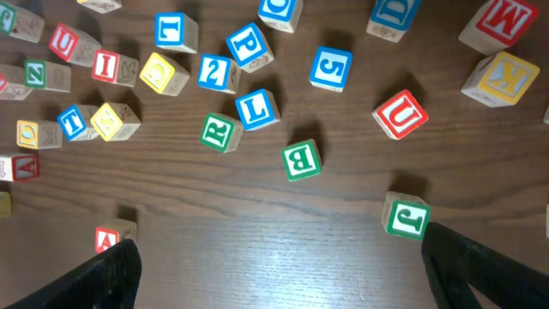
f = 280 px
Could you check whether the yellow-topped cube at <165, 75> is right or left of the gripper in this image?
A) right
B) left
B) left
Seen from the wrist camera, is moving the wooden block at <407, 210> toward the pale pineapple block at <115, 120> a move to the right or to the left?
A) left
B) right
A) left
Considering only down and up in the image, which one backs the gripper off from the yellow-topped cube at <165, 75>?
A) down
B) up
A) down
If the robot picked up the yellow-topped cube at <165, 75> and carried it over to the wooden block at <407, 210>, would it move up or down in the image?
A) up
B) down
B) down
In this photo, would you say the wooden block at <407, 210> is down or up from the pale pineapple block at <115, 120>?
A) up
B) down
B) down
